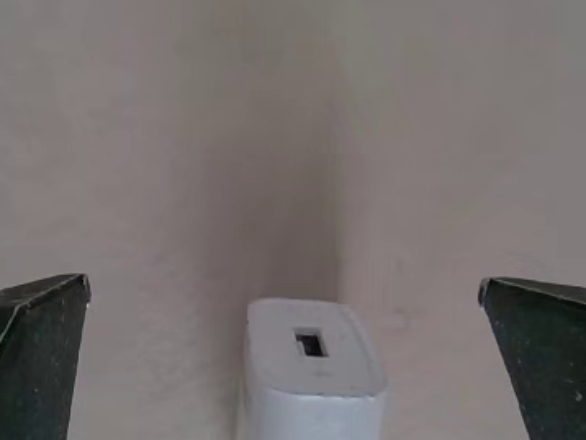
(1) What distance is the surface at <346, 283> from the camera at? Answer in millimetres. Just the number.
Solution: 147
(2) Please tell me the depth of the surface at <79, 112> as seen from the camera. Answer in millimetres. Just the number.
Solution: 135
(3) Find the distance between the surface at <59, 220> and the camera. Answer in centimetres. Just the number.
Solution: 14.0
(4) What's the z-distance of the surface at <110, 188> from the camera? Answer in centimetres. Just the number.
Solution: 13.9
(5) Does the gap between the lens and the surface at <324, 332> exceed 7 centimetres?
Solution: Yep
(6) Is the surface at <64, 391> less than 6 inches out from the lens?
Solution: Yep
